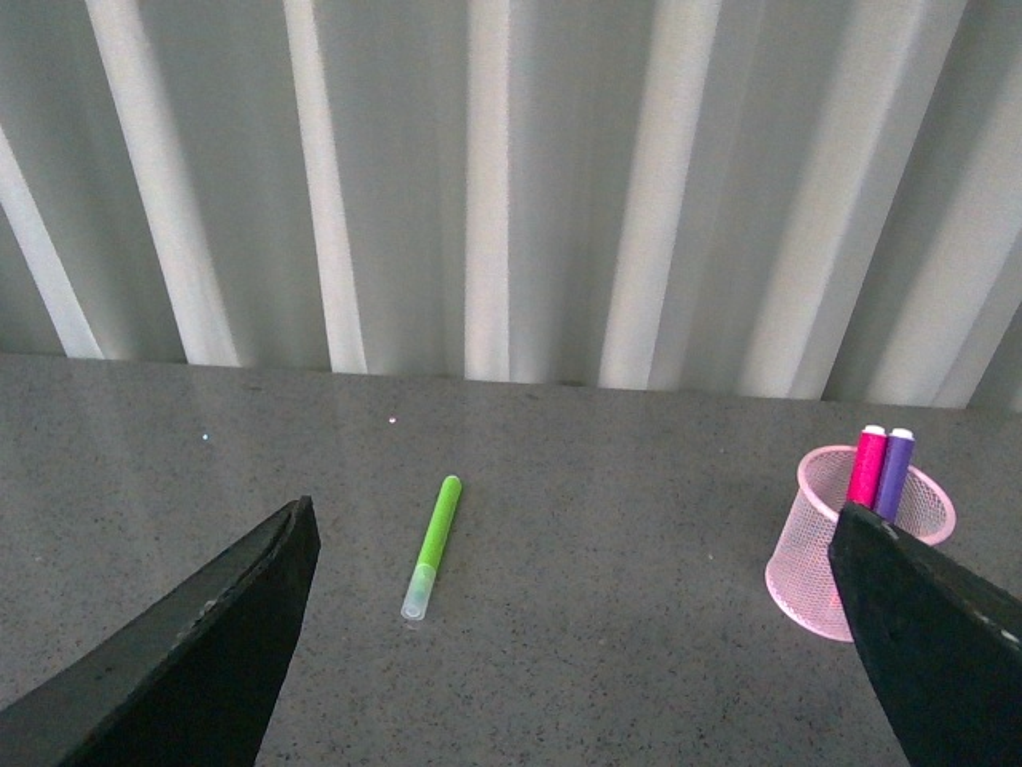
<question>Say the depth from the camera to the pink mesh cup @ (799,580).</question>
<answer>41.9 centimeters.</answer>
